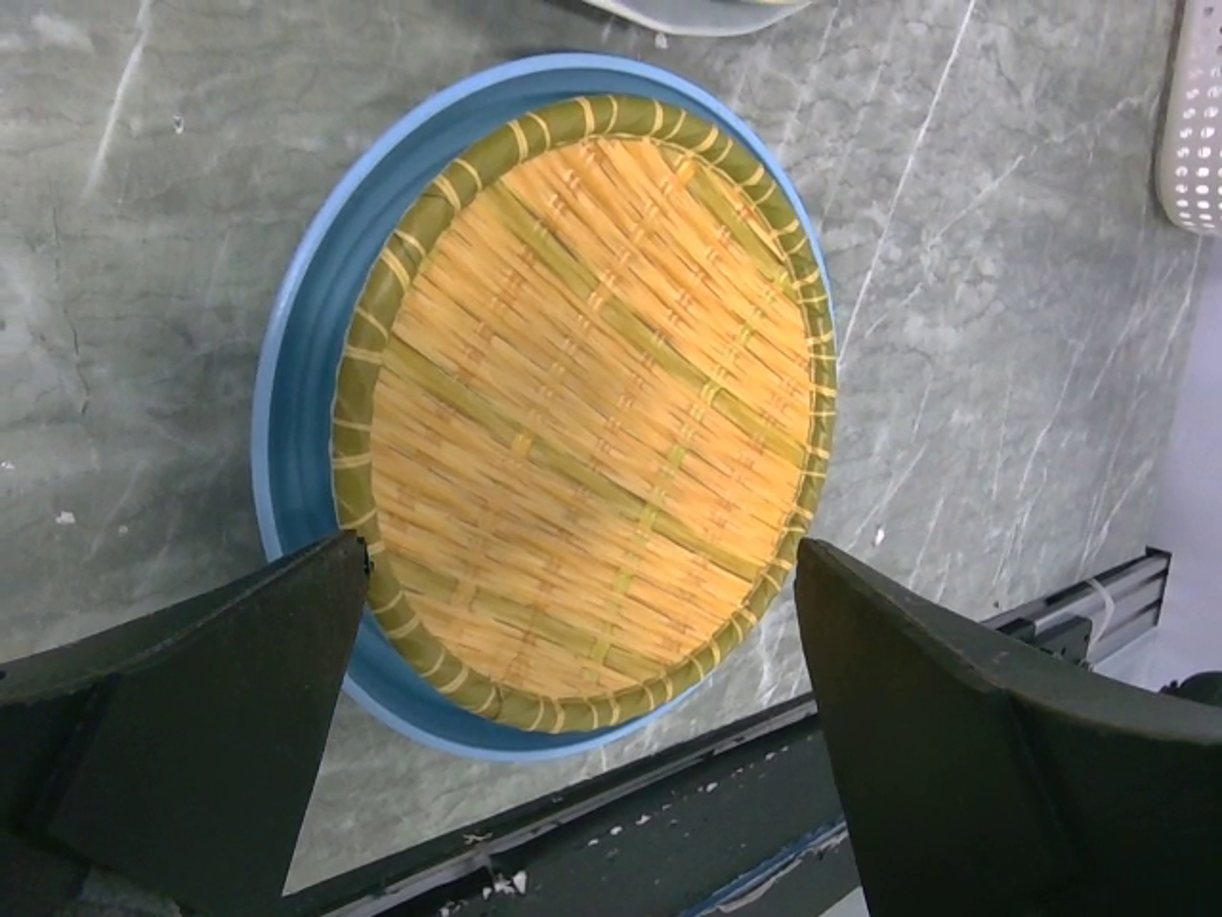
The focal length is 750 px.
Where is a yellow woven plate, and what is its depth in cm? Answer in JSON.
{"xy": [587, 383], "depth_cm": 21.5}
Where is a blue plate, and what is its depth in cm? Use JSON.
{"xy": [308, 329], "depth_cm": 15.4}
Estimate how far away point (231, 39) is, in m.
0.162
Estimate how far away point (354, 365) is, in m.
0.158
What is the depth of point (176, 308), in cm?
16.6
